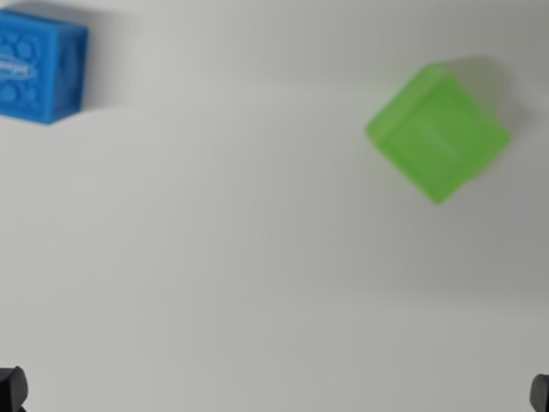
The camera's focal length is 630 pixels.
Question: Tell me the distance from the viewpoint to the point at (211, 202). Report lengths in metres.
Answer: 0.417 metres

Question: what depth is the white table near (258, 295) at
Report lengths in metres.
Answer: 0.433 metres

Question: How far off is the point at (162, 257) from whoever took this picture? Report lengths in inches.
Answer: 16.9 inches

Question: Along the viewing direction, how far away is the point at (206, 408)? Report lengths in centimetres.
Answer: 45.8 centimetres

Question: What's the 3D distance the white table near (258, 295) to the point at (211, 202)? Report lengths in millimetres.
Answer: 72 millimetres

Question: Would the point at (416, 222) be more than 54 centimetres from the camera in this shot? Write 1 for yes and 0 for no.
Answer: 0

